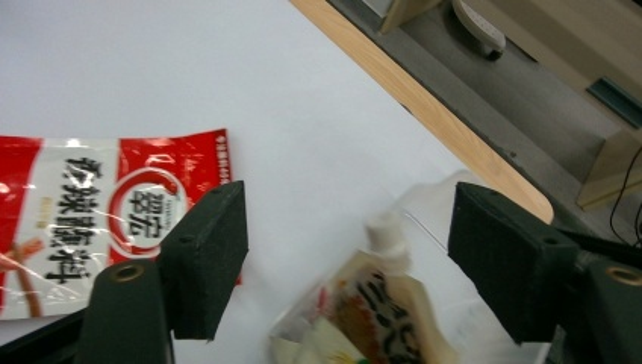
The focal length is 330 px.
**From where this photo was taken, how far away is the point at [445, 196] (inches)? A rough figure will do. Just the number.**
13

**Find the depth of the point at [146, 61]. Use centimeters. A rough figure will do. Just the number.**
36

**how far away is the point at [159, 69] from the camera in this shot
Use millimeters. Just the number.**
364

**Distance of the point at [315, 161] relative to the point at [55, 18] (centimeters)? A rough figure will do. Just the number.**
33

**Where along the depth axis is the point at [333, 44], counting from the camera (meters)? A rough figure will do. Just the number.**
0.46

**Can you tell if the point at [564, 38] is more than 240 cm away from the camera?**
No

